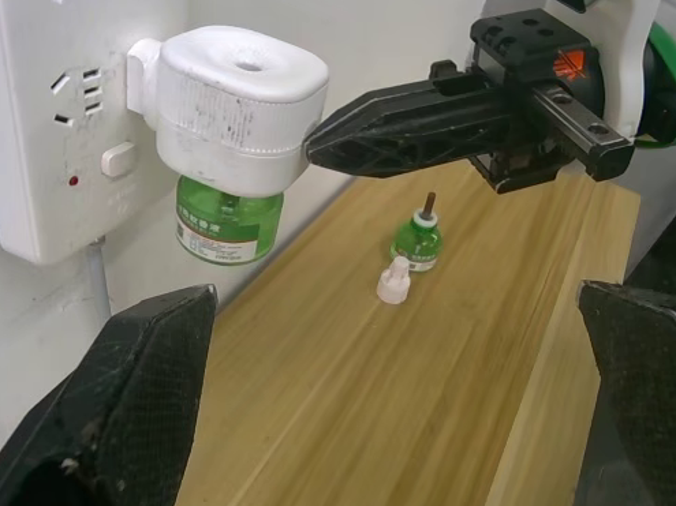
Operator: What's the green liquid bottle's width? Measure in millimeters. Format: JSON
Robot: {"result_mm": 41}
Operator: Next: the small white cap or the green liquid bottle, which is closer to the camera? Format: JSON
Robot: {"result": "green liquid bottle"}
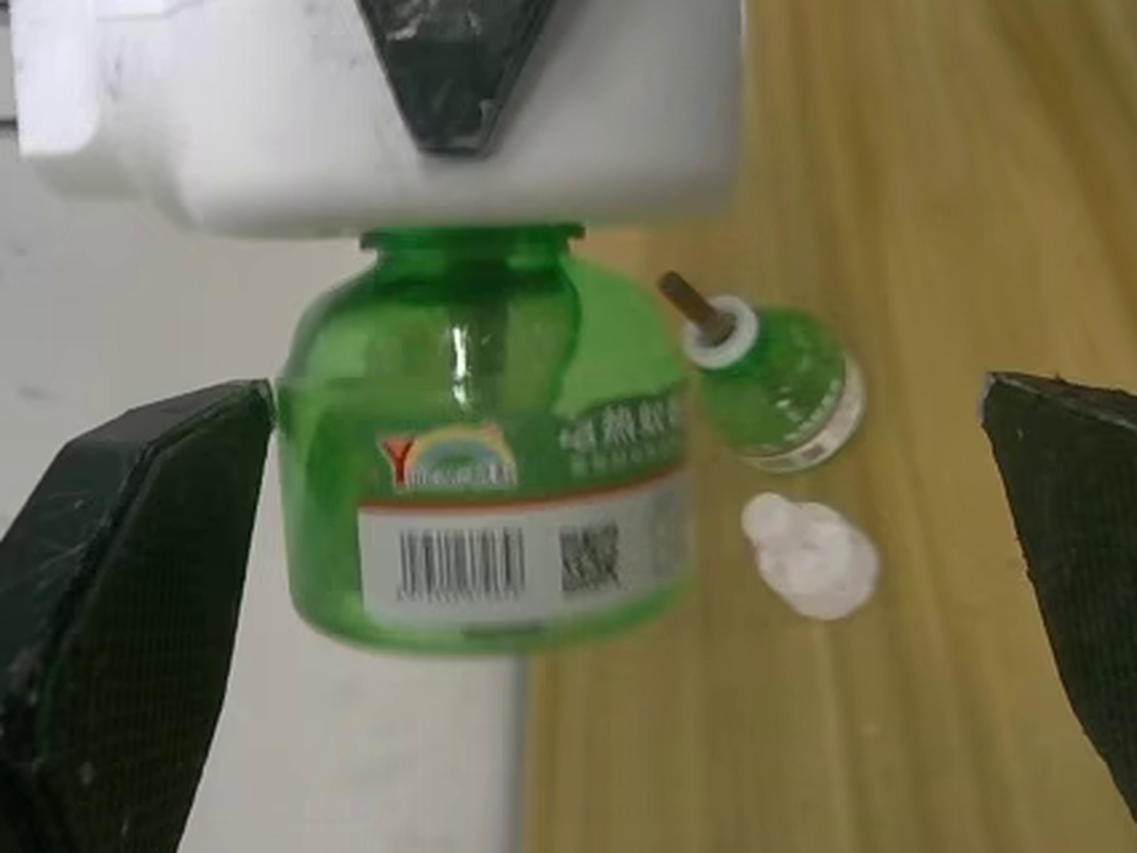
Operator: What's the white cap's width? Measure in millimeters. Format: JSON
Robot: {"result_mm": 28}
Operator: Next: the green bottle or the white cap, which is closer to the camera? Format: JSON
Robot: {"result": "green bottle"}
